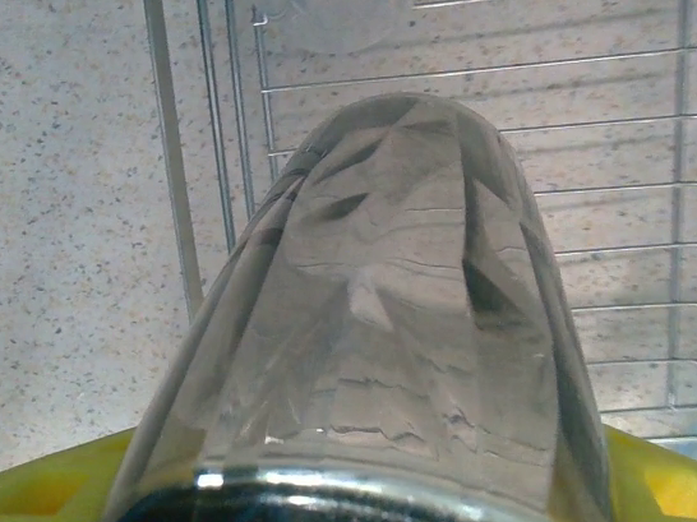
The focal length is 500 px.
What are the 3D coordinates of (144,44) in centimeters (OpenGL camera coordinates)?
(-10.5, 11.2, -25.7)

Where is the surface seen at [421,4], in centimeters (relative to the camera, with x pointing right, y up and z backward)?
(3.7, 12.9, -25.0)

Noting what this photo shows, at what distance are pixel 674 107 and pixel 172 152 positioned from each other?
0.263m

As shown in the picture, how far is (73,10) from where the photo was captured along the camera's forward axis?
0.255 meters

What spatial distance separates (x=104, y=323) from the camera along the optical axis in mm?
284

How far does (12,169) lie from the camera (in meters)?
0.270

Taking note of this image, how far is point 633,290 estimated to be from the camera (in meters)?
0.272

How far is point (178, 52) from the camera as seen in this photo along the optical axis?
257 mm

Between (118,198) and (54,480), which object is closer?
(54,480)

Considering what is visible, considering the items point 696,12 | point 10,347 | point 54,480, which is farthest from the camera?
point 10,347

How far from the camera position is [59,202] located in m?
0.273

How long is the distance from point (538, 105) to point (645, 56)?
58 millimetres

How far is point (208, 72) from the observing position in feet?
0.847

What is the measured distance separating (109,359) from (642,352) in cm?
30.7

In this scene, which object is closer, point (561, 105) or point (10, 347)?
point (561, 105)

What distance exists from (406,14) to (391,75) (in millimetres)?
30

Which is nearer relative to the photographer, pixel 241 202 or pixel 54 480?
pixel 54 480

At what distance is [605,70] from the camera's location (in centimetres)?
25.2

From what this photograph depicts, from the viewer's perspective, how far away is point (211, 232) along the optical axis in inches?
10.76

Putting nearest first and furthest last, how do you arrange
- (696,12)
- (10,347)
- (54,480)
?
(54,480) < (696,12) < (10,347)

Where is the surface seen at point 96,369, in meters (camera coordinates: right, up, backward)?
(-0.148, -0.064, -0.289)

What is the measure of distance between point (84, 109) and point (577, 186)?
26.5 centimetres

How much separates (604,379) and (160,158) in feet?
0.909
